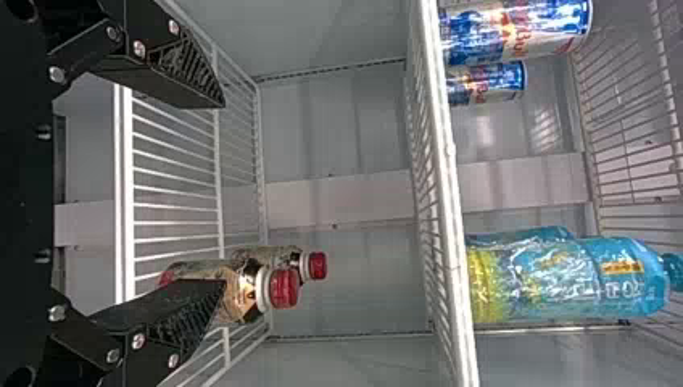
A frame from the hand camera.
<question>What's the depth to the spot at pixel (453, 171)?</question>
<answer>10.5 in</answer>
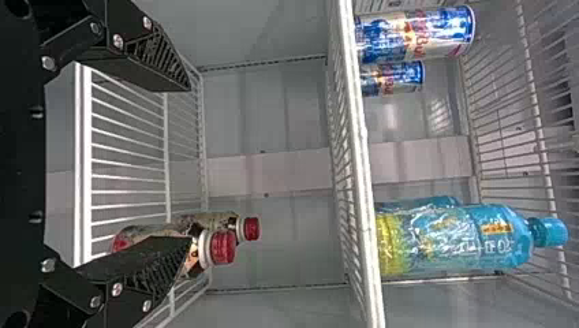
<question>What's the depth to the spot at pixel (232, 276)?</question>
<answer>25.2 in</answer>
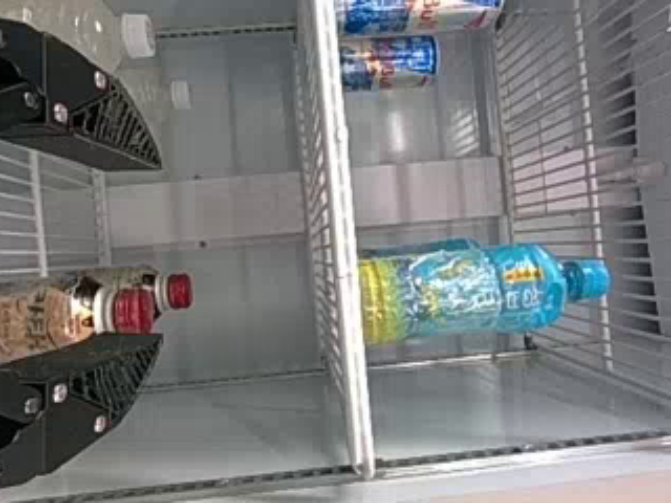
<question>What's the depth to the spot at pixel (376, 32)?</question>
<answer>13.7 in</answer>
